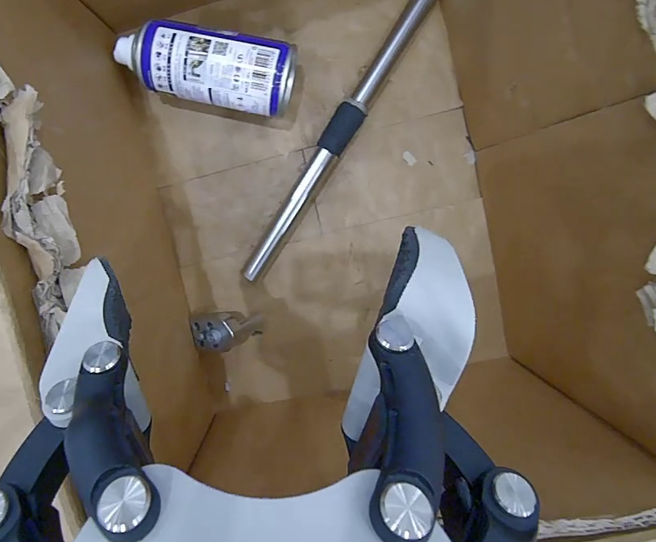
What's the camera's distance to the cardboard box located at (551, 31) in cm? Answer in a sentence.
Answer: Seen from the camera, the cardboard box located at (551, 31) lies at a depth of 16 cm.
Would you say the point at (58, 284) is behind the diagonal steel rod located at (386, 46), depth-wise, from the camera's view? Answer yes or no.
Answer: No.
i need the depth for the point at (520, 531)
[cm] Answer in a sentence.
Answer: The point at (520, 531) sits 7 cm from the camera.
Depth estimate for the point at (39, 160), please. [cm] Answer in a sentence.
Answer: The point at (39, 160) has a depth from the camera of 13 cm.
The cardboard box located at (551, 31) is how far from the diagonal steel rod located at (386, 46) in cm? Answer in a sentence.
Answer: The estimated distance from the cardboard box located at (551, 31) to the diagonal steel rod located at (386, 46) is 11 cm.
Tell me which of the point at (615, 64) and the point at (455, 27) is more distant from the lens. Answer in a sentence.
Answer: Ranking the point at (615, 64) and the point at (455, 27) by depth, the farther comes out as the point at (455, 27).
